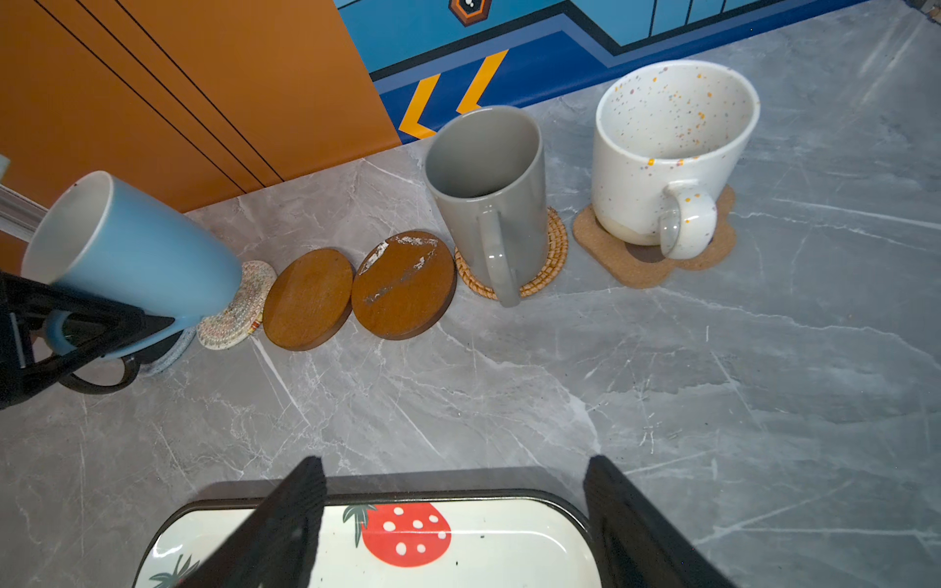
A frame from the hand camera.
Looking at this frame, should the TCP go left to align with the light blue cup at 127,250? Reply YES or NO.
YES.

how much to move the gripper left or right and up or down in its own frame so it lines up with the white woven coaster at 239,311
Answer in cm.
Left: 24.6 centimeters, down: 10.7 centimeters.

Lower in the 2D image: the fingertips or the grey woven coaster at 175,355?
The fingertips.

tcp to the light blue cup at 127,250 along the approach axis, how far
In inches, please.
5.9 inches.

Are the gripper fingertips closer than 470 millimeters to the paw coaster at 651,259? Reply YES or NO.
YES.

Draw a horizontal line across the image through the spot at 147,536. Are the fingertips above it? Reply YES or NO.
YES.

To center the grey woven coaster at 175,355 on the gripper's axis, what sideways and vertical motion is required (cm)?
Left: 32.1 centimeters, down: 15.0 centimeters.

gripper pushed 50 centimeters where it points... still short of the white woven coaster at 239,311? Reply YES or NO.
NO.

